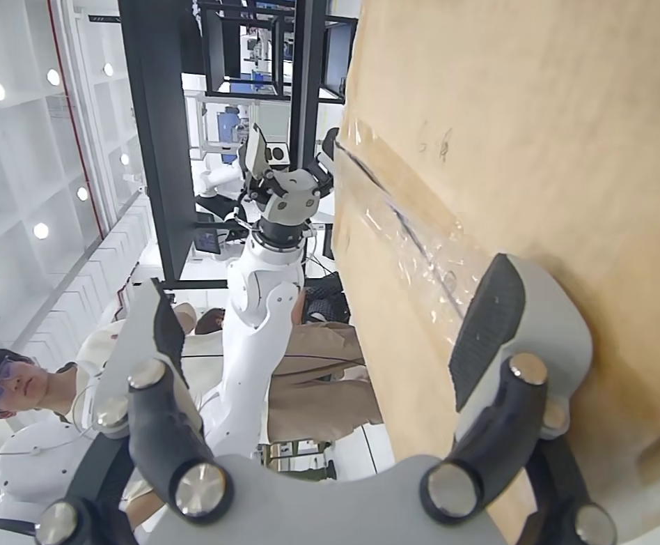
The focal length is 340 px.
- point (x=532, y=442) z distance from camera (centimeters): 6.6
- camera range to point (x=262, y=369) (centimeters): 52.4
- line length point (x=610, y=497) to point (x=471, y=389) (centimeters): 4.3
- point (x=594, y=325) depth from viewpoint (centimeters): 8.0
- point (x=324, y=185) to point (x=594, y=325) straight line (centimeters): 34.2
